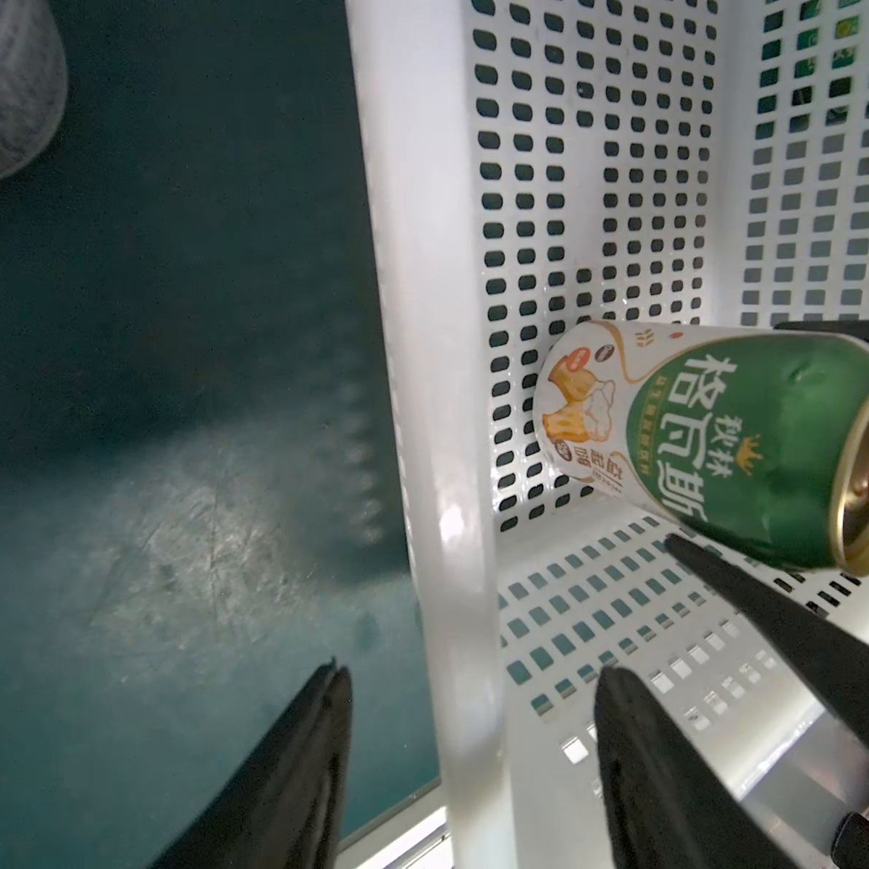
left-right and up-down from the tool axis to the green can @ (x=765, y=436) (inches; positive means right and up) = 2.9, 1.2
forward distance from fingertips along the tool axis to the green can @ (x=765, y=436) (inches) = 1.8
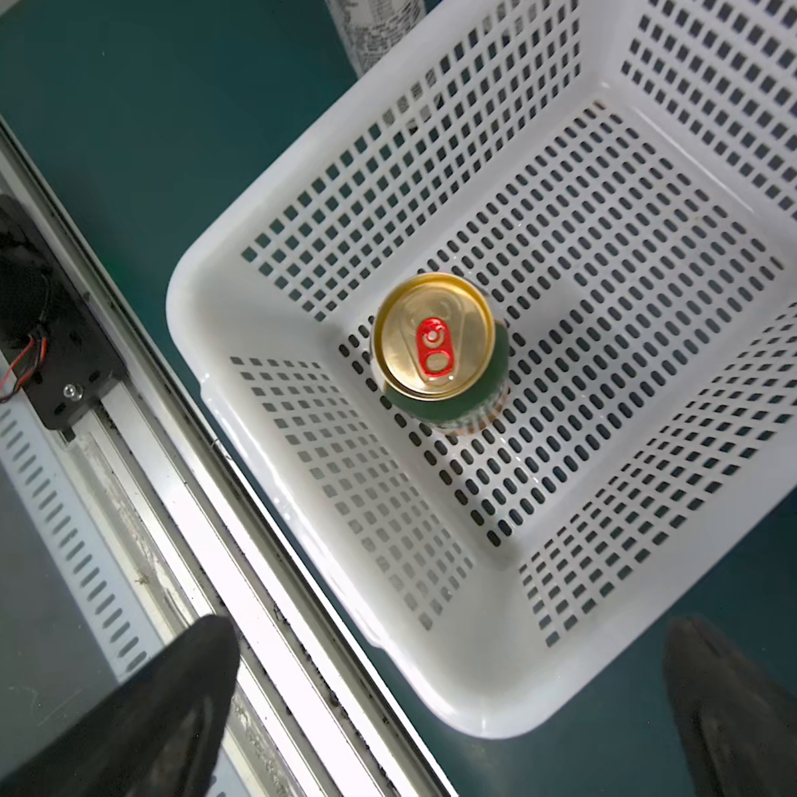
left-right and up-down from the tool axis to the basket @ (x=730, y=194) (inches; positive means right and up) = 7.9, 2.5
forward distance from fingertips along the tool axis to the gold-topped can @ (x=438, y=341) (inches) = 4.8
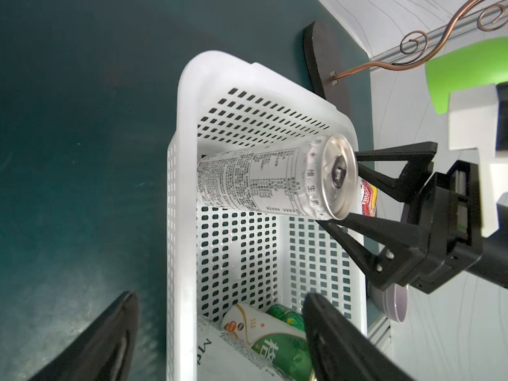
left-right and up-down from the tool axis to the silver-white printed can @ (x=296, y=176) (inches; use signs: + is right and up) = 1.8, 1.2
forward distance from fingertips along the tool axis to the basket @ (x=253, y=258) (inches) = 6.1
